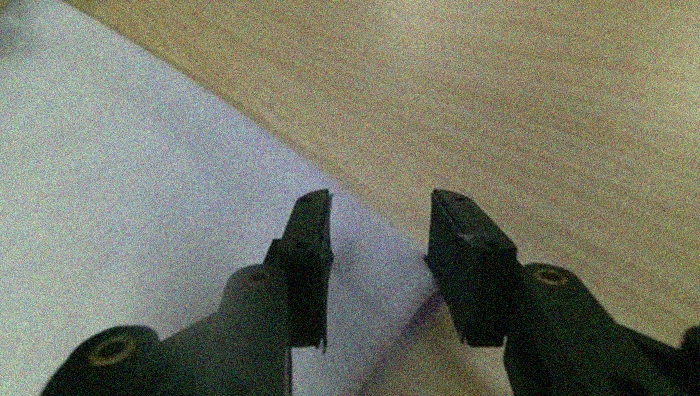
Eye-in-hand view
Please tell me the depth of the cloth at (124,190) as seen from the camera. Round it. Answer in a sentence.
The cloth at (124,190) lies at roughly 17 centimetres from the camera.
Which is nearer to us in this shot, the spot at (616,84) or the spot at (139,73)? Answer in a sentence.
Between the spot at (616,84) and the spot at (139,73), the one more in the foreground is the spot at (616,84).
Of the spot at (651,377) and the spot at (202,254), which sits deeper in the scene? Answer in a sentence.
Of the two, the spot at (651,377) and the spot at (202,254), the farther is the spot at (202,254).
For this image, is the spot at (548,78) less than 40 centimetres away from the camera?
Yes
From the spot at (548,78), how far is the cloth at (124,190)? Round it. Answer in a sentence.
A string stretched from the spot at (548,78) to the cloth at (124,190) would measure 21 centimetres.
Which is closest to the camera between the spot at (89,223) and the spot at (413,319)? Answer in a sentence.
Weighing the spot at (89,223) against the spot at (413,319) for camera distance, the nearer is the spot at (413,319).
